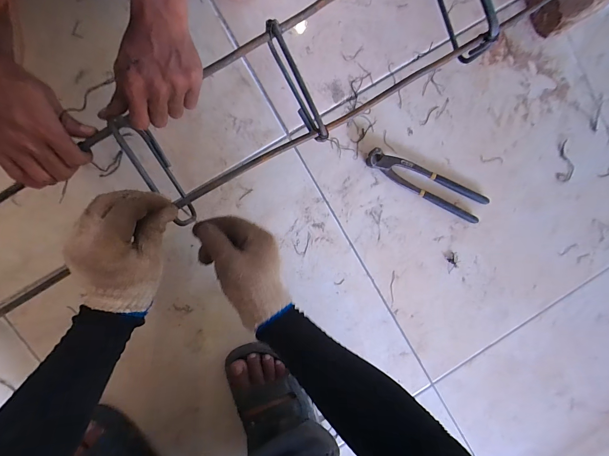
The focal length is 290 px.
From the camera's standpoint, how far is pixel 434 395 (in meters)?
0.544

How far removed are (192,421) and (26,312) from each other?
11.91 inches

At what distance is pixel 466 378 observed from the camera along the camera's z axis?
539 millimetres

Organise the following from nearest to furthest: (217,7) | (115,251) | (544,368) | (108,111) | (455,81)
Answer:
(115,251) < (108,111) < (217,7) < (455,81) < (544,368)

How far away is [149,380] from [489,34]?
66.4 centimetres

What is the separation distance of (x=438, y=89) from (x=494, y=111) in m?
0.107

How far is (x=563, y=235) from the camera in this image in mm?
545

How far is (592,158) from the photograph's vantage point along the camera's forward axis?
514 millimetres

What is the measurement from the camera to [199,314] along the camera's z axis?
0.464m

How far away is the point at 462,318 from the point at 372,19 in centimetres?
52.7

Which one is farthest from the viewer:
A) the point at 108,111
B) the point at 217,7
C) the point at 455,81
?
the point at 455,81

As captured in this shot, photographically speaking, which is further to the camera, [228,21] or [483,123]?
[483,123]

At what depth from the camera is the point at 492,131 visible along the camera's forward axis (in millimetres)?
504

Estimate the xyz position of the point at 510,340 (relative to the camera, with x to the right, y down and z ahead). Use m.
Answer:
(0.373, 0.204, 0.532)

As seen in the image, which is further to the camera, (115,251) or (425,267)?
(425,267)

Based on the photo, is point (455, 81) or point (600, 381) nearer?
point (455, 81)

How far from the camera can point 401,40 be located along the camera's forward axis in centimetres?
48.2

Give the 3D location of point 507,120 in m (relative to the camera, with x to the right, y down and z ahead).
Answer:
(0.343, -0.181, 0.503)

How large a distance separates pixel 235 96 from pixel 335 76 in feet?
0.524

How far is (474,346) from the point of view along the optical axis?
1.727 feet

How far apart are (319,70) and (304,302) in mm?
369

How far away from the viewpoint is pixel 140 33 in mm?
288

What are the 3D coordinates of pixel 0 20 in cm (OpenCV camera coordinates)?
(-39.6, -27.0, 37.9)
